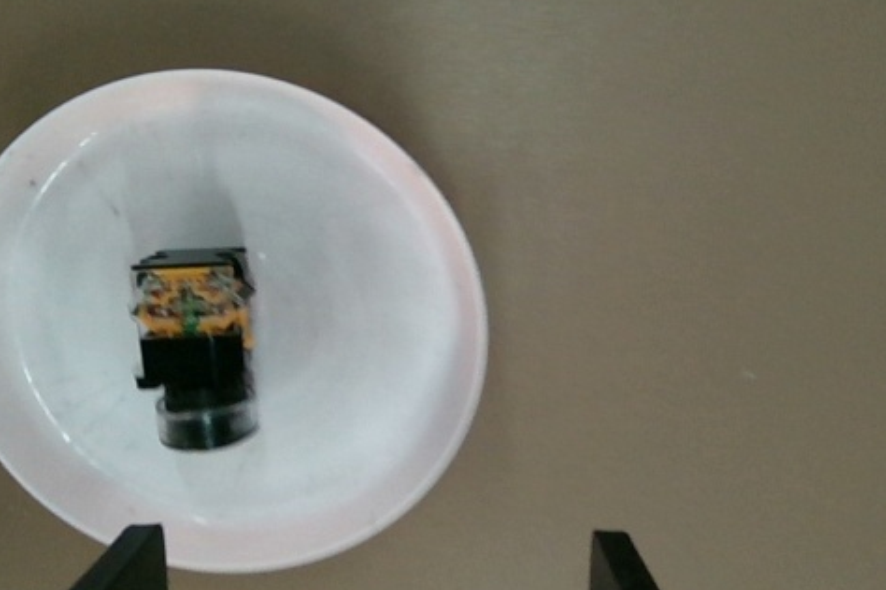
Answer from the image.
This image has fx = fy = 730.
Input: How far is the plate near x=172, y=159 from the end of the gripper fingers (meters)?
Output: 0.155m
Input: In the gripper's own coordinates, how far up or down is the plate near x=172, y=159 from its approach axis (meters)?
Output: up by 0.092m
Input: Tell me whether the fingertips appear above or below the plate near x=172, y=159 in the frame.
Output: below
